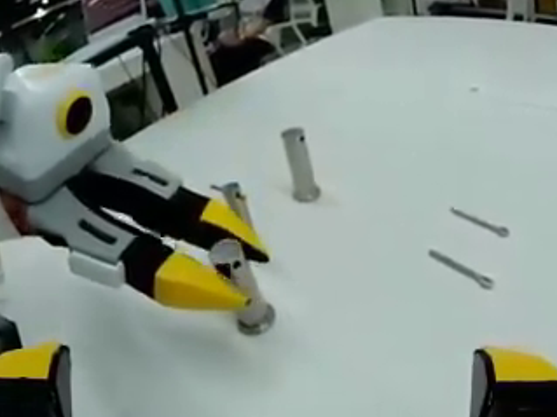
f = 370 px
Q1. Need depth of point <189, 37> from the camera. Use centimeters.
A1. The camera is 180.7 centimeters from point <189, 37>.

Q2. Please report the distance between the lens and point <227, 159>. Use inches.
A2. The camera is 17.5 inches from point <227, 159>.

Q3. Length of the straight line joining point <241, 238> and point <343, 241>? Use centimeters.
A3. Estimated: 9.7 centimeters.

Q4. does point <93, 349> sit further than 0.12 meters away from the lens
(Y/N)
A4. Y

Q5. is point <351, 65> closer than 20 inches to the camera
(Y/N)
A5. N

